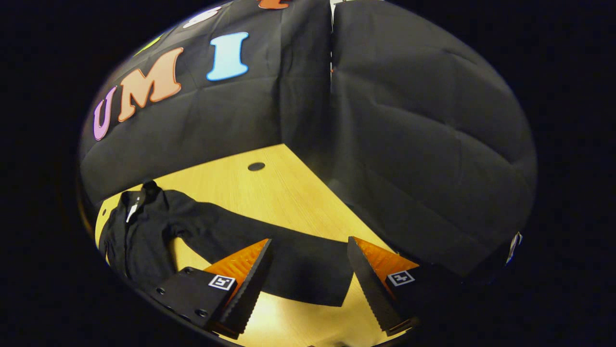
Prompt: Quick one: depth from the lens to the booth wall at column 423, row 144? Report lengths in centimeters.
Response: 41.9 centimeters.

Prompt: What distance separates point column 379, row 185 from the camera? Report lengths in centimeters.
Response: 63.2 centimeters.

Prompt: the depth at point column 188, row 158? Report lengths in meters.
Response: 0.471 meters.

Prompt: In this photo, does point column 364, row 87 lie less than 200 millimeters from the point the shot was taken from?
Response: No.

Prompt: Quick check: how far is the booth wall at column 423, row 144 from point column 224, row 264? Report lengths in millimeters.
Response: 622 millimeters.

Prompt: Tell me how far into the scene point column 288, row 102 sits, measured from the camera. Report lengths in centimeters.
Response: 49.6 centimeters.

